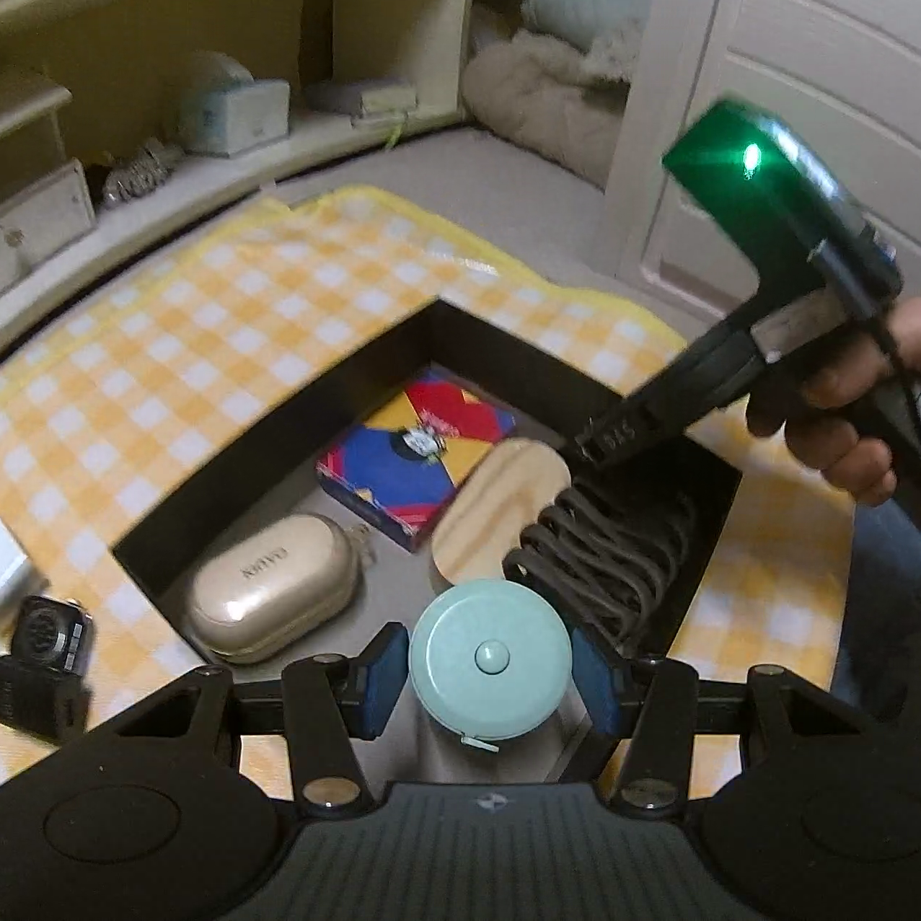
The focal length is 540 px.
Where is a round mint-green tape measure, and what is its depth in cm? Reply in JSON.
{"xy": [492, 632], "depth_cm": 14.1}
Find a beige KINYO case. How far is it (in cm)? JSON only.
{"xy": [269, 589], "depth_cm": 19.1}
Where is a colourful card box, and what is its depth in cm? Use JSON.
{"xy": [413, 453], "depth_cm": 26.1}
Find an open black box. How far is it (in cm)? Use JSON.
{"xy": [275, 415], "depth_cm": 20.8}
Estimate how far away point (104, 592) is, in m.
0.206
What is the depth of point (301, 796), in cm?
6.1
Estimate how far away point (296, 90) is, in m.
0.608
